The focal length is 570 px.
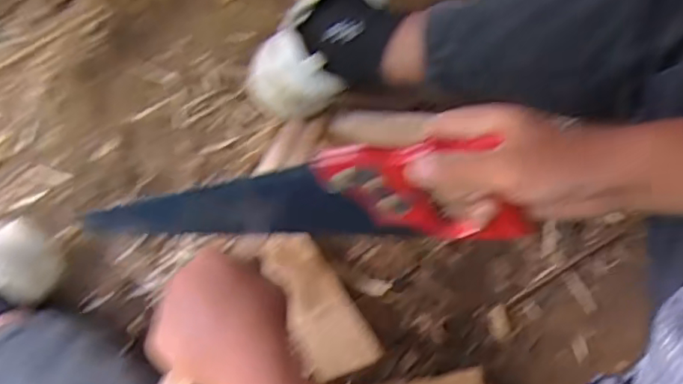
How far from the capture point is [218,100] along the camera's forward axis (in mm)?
743

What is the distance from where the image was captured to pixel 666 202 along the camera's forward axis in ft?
1.172

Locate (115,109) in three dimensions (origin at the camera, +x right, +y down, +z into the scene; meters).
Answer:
(-0.297, -0.108, 0.753)

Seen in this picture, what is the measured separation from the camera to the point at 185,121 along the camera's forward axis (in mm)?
732

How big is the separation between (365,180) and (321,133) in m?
0.244

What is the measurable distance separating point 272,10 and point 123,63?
0.226 meters

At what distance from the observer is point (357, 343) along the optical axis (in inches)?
20.82

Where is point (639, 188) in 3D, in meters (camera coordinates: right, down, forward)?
(0.183, -0.002, 0.352)

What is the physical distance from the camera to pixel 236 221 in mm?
502

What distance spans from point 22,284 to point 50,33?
1.282ft

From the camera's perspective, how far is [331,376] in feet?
1.738

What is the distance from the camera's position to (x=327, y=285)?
557 mm

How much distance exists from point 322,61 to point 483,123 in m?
0.256

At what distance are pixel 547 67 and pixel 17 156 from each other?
2.099ft

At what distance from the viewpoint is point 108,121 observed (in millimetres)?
738

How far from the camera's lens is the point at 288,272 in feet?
1.853

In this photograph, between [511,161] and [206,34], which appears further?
[206,34]

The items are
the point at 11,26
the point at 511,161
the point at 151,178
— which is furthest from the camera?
the point at 11,26

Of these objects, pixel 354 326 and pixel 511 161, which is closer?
pixel 511 161

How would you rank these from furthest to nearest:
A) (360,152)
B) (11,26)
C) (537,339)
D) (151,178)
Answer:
(11,26) → (151,178) → (537,339) → (360,152)

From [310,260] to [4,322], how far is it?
0.956 feet

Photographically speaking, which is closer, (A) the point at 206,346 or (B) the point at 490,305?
(A) the point at 206,346

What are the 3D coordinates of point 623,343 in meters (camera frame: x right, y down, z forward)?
(0.275, 0.147, 0.557)
